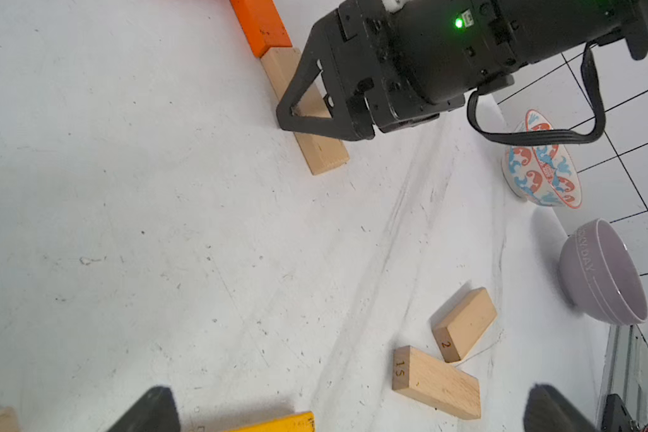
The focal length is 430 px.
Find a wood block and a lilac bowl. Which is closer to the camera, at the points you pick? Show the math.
Wood block: at (427, 378), depth ≈ 27.7 cm
Lilac bowl: at (599, 276), depth ≈ 46.0 cm
Depths: 27.7 < 46.0
Closer: wood block
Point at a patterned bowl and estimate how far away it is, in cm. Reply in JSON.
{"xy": [541, 175], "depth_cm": 47.5}
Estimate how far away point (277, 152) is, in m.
0.284
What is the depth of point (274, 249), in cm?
25.2
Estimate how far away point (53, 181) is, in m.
0.186
